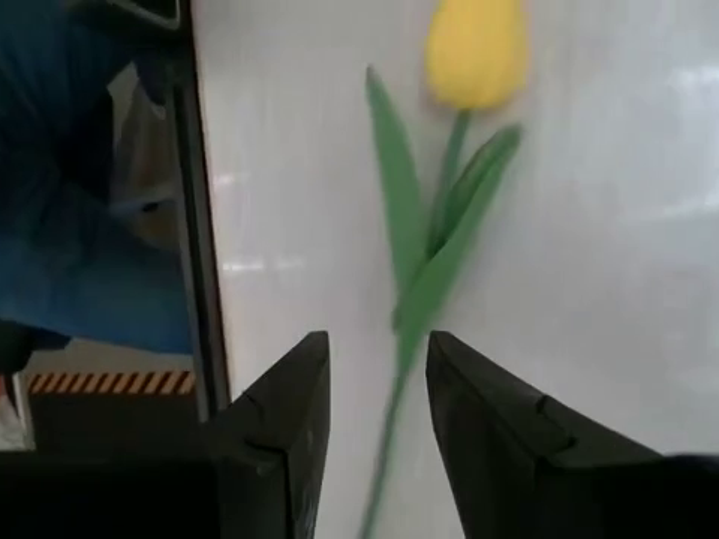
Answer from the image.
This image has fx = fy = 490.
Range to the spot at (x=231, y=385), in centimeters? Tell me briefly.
Along the camera's viewing axis, the spot at (x=231, y=385) is 23.3cm out.
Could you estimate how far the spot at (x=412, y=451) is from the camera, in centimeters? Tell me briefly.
Along the camera's viewing axis, the spot at (x=412, y=451) is 19.8cm out.
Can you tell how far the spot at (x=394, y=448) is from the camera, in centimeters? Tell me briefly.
The distance from the camera to the spot at (x=394, y=448) is 20.1cm.
